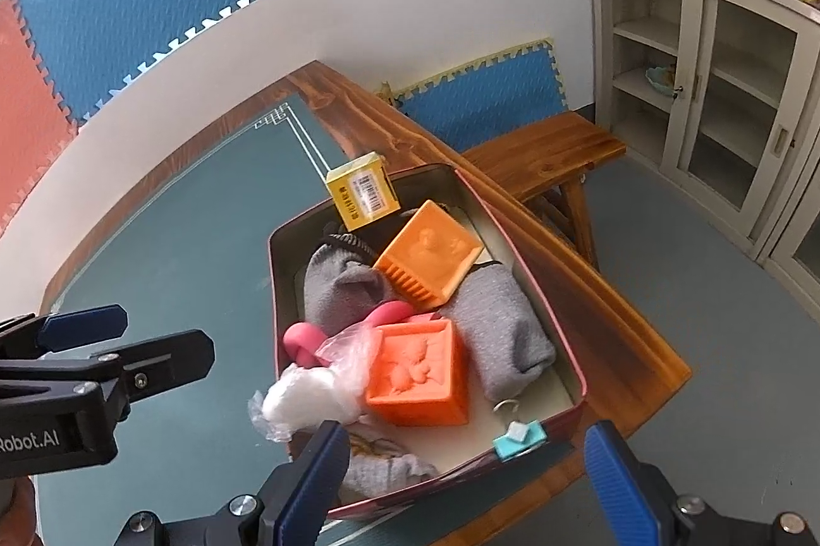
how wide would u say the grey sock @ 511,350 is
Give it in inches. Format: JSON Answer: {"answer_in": 1.9}
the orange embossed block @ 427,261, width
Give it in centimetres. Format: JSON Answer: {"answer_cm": 5.3}
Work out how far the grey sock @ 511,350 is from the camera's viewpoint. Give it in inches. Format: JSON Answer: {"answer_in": 8.4}
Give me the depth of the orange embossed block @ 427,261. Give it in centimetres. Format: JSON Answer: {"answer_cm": 25.9}
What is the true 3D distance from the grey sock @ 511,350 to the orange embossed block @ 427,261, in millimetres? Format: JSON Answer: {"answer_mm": 88}
